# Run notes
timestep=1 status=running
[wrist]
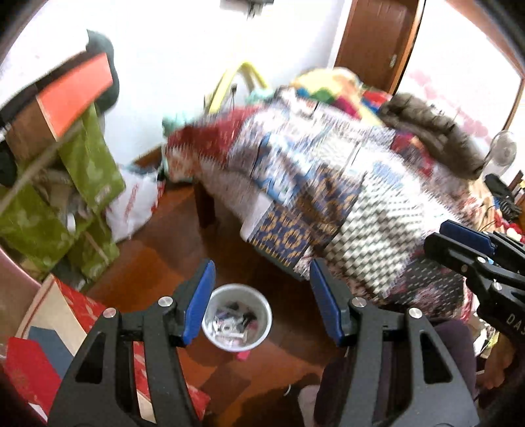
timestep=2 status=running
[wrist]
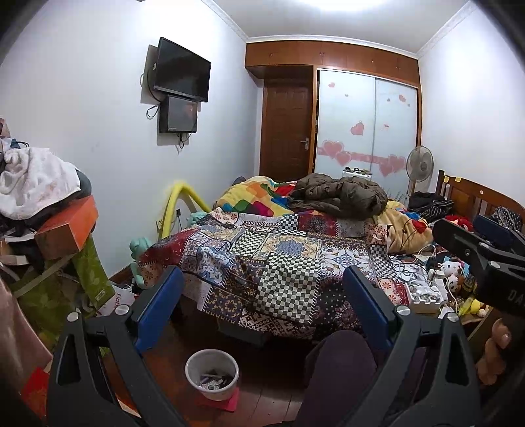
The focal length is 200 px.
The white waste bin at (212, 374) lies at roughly 61 cm from the camera.
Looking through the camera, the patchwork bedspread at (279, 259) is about 71 cm away.
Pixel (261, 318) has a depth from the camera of 60 cm.
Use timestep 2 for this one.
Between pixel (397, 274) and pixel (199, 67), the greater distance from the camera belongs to pixel (199, 67).
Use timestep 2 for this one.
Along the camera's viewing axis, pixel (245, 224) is 115 cm out.
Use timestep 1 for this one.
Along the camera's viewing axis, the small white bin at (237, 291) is 54 cm out.
